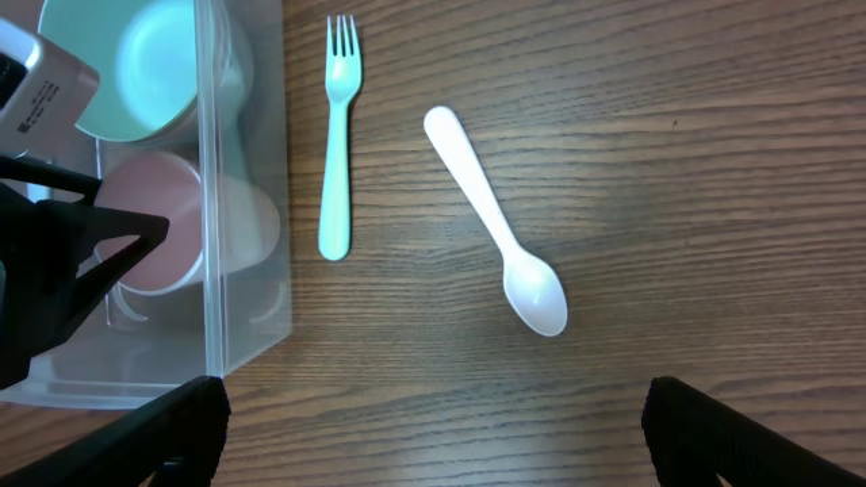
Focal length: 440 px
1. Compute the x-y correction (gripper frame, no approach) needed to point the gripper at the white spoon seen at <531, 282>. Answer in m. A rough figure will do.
Right by 0.06 meters, down by 0.06 meters
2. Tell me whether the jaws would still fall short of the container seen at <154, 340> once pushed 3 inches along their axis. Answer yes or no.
Yes
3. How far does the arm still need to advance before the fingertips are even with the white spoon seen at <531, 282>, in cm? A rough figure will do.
Approximately 16 centimeters
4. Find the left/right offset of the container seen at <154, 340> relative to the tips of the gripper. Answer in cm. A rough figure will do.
Left by 21 centimeters
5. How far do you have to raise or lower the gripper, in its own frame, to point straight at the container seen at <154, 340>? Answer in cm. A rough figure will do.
Down by 13 centimeters
